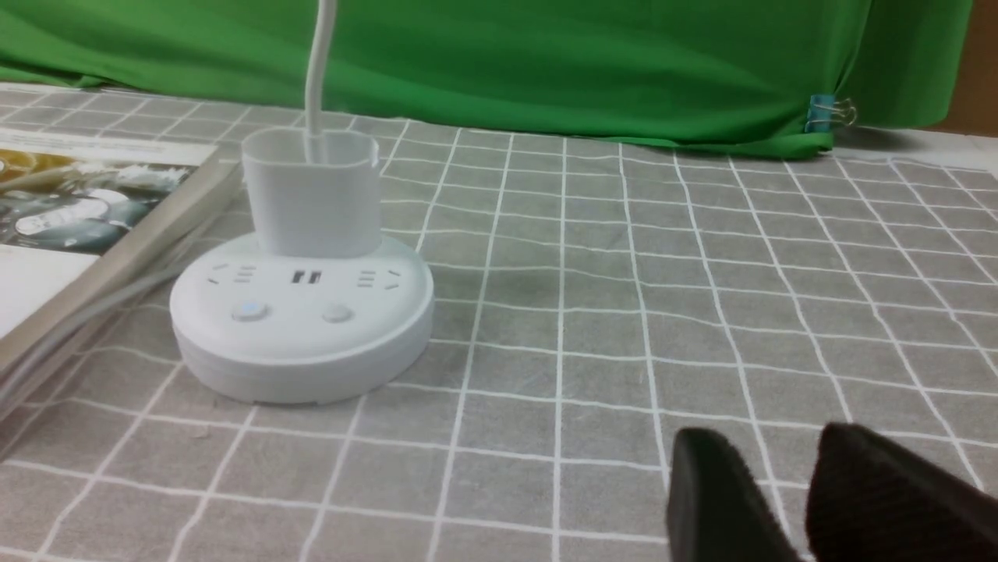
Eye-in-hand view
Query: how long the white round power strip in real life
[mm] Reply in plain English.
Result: I make the white round power strip about 127mm.
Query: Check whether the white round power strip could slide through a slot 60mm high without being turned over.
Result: yes
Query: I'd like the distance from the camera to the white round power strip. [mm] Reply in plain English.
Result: It's about 344mm away.
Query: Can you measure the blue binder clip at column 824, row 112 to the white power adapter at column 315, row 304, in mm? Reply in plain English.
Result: roughly 500mm
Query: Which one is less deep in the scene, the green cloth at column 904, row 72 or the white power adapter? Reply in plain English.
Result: The white power adapter.
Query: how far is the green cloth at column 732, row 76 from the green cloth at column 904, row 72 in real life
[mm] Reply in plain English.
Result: Approximately 157mm.
